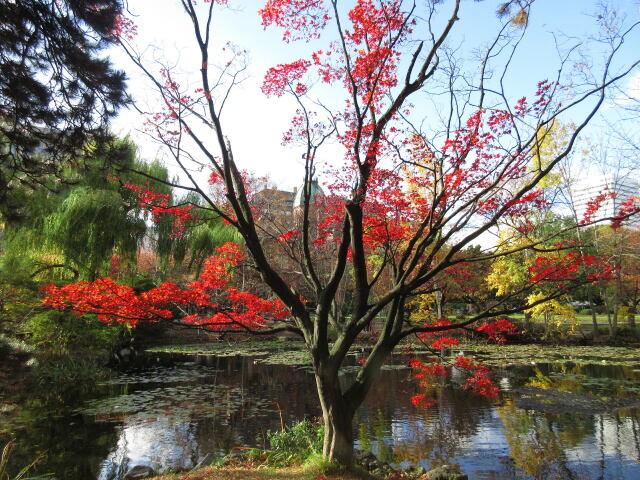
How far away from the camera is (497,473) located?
5449mm

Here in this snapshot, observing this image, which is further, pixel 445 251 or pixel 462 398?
pixel 445 251

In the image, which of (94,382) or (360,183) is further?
(94,382)

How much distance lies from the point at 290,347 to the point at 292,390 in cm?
904

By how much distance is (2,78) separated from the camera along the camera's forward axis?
3650mm

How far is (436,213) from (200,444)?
201 inches

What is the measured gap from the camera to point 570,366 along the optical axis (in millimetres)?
12938

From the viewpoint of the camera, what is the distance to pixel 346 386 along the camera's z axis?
34.0 ft

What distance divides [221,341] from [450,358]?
1181 centimetres

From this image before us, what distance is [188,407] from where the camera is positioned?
28.6ft

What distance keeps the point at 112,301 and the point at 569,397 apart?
9264 mm

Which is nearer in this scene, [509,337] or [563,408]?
[563,408]

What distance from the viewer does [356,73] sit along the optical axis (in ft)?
15.3

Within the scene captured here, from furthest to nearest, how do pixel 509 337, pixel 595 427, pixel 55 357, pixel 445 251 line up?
pixel 509 337
pixel 445 251
pixel 55 357
pixel 595 427

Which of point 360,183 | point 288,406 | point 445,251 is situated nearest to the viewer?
point 360,183

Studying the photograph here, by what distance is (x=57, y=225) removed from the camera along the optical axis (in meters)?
13.3

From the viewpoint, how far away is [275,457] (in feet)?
17.9

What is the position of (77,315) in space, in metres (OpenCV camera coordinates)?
(-6.60, 2.06, 11.27)

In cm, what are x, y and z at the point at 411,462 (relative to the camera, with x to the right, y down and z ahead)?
(128, 311, 579)

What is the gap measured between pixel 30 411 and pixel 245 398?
4294 mm

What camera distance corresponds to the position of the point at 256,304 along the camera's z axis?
722cm

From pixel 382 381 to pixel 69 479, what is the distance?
7.45 m

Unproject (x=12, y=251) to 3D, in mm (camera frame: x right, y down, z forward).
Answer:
(-9813, 367, 13211)
